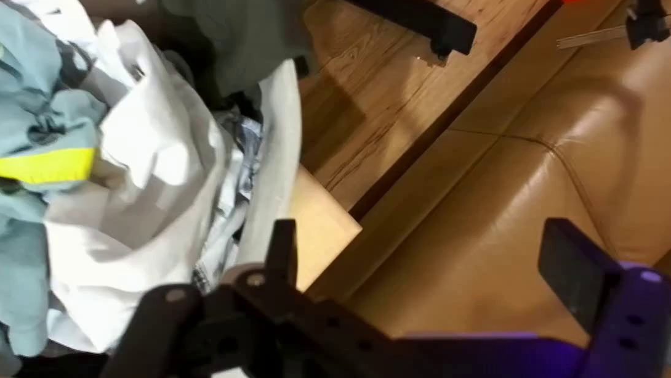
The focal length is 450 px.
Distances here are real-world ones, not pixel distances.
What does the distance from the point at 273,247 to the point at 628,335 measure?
0.090 m

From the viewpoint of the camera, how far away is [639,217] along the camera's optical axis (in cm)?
97.2

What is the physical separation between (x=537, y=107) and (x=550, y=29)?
0.358 m

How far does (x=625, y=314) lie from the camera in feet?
0.307

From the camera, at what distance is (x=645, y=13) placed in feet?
2.457

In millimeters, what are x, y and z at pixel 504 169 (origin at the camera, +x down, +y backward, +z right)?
(-37, -878, 329)

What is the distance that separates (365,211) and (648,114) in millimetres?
653

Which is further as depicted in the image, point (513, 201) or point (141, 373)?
point (513, 201)

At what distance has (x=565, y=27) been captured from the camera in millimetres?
1122

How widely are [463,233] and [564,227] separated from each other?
2.340ft

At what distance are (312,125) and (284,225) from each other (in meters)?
1.001

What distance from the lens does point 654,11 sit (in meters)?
0.745

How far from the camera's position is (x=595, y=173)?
88.5 cm

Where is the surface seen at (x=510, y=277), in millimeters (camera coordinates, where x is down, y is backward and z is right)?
(165, -837, 324)

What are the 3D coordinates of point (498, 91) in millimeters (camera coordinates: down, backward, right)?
(-244, -1132, 409)

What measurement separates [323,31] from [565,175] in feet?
2.088

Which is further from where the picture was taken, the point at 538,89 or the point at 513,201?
the point at 538,89

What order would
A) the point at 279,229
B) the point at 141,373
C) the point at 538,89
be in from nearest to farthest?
1. the point at 141,373
2. the point at 279,229
3. the point at 538,89

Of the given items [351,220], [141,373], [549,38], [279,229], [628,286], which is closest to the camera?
[141,373]

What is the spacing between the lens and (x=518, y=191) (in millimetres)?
849

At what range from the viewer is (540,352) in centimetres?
9.1

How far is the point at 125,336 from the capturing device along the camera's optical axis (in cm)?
9.4
